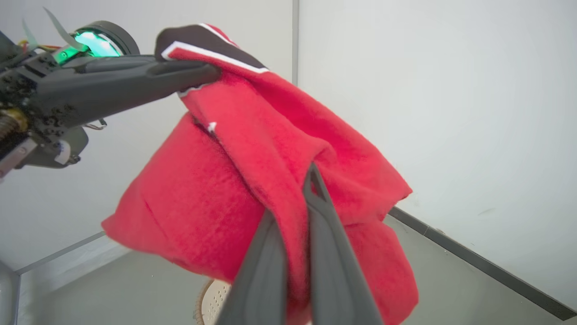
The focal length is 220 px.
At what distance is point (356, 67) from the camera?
75.1 cm

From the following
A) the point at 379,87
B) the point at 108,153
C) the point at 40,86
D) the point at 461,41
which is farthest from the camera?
the point at 379,87

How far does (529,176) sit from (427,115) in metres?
0.28

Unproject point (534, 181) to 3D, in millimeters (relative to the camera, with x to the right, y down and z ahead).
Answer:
(565, 2, 502)

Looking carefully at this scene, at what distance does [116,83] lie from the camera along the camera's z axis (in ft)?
0.35

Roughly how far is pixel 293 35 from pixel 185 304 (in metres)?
0.96

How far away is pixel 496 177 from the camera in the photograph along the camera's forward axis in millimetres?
558

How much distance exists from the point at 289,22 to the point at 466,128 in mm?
694

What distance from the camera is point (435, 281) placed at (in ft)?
2.06

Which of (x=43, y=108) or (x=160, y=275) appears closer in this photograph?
(x=43, y=108)

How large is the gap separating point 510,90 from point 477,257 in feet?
1.55

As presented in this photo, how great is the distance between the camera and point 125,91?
0.356ft

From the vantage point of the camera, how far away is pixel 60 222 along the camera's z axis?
611 mm

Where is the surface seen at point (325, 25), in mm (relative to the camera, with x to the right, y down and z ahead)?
(122, -549, 790)

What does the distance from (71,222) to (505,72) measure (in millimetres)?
1179

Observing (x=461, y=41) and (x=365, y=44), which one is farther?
(x=365, y=44)

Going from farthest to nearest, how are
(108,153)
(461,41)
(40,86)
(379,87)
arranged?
(379,87)
(108,153)
(461,41)
(40,86)

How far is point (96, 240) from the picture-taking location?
71.7 cm

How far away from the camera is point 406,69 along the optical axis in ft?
2.09

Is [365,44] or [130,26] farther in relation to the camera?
[365,44]

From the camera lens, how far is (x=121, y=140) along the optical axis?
0.63m

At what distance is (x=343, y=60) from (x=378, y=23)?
156 millimetres

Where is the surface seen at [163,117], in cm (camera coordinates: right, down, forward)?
(-39.3, -19.6, 69.3)
